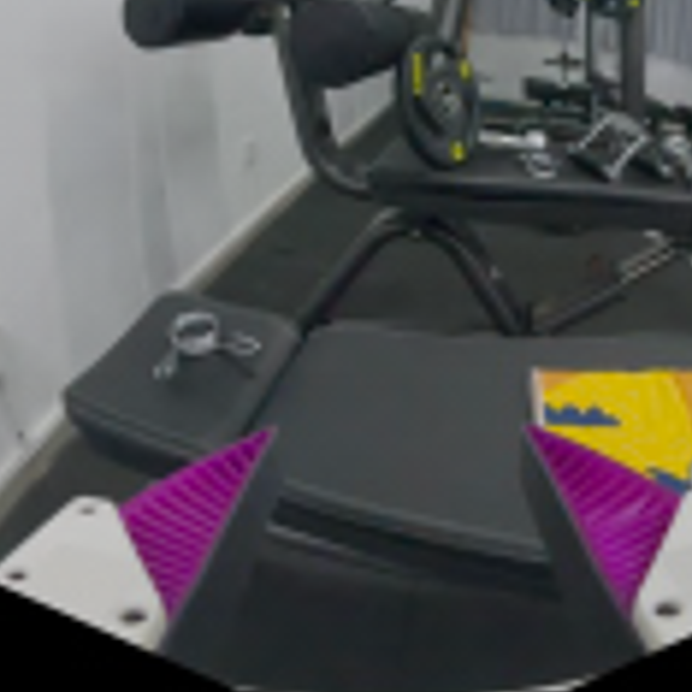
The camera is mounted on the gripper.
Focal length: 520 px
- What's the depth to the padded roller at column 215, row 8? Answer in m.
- 0.769m.
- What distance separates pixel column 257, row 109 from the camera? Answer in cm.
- 175.1cm.
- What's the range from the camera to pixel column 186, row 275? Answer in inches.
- 61.7in.
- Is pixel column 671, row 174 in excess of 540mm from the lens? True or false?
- True.
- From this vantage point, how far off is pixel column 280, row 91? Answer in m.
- 1.912m.
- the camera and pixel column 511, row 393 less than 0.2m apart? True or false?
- False.
